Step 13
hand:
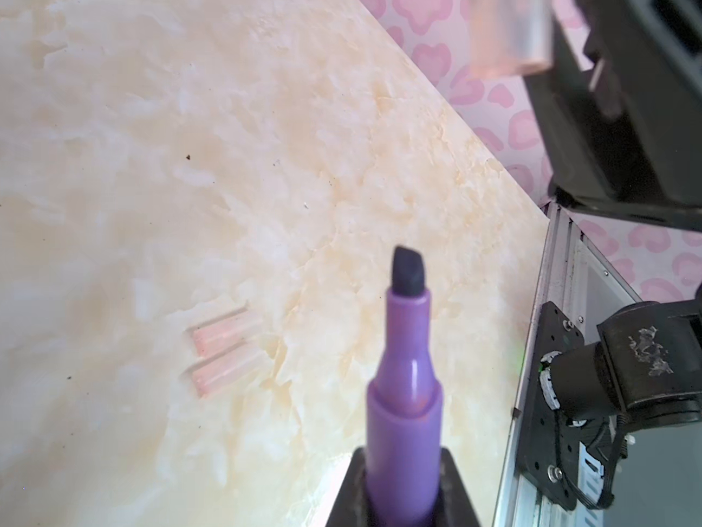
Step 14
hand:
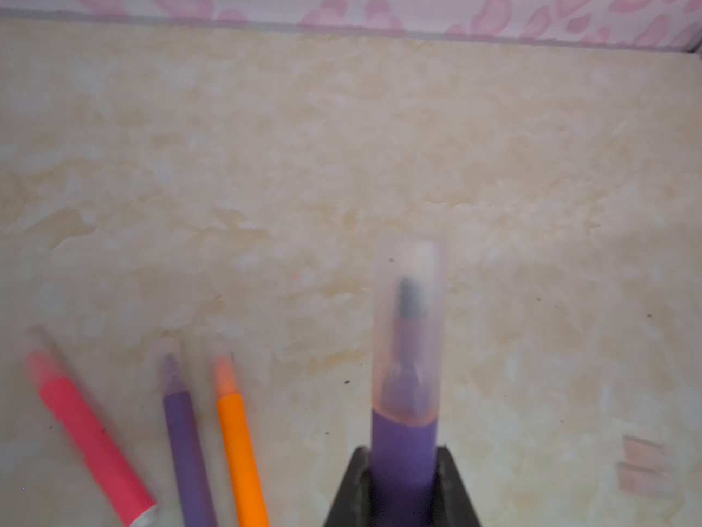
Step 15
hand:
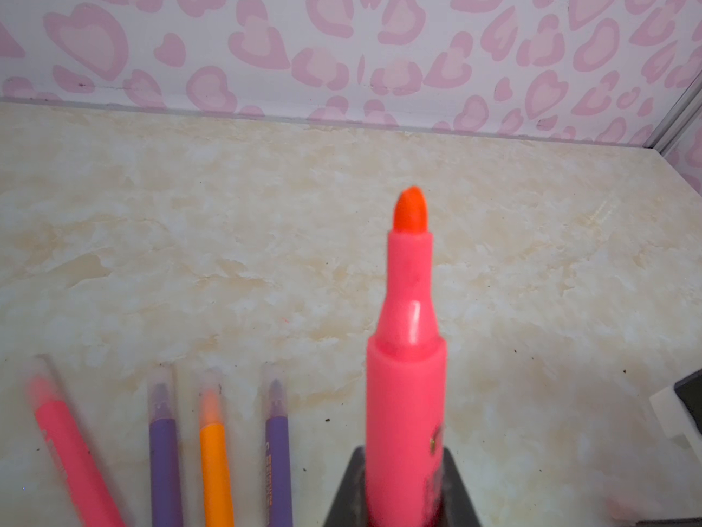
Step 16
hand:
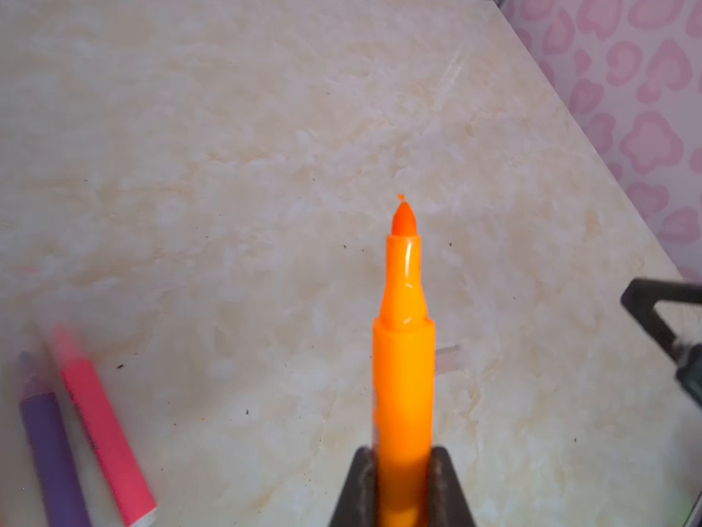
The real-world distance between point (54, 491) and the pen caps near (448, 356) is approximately 26.4 centimetres.
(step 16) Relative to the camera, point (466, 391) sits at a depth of 31.3 centimetres.
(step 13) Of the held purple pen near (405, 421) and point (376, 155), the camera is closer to the held purple pen near (405, 421).
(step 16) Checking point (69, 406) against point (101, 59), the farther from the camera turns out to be point (101, 59).
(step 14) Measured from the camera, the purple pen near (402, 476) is 7.4 centimetres away.
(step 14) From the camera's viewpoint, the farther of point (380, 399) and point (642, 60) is point (642, 60).
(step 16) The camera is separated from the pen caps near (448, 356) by 31.5 centimetres.
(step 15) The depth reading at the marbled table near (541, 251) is 41.4 centimetres.
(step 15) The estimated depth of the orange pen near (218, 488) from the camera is 23.7 centimetres.
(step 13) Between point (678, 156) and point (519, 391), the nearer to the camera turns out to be point (678, 156).
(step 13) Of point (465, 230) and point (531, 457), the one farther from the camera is point (465, 230).
